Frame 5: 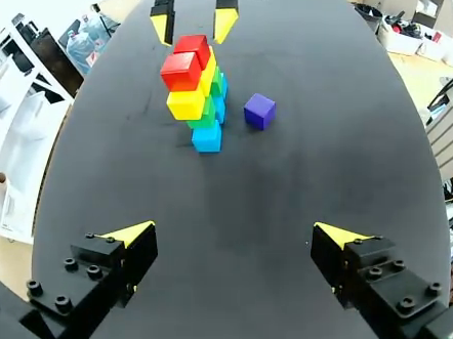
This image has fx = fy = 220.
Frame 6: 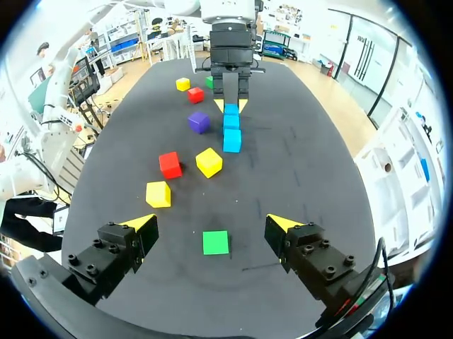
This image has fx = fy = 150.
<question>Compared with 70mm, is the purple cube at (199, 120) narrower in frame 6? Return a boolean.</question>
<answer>true</answer>
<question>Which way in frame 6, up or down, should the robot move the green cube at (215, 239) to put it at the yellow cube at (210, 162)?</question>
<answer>up</answer>
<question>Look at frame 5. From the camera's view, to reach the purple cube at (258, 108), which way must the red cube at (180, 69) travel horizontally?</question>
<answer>right</answer>
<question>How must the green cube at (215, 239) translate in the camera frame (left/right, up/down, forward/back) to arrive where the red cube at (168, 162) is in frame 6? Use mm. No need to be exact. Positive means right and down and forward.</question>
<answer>(-73, -95, +61)</answer>
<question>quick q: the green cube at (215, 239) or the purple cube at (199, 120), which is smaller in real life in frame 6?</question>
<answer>green cube</answer>
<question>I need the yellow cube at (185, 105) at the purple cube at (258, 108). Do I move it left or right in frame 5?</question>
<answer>right</answer>
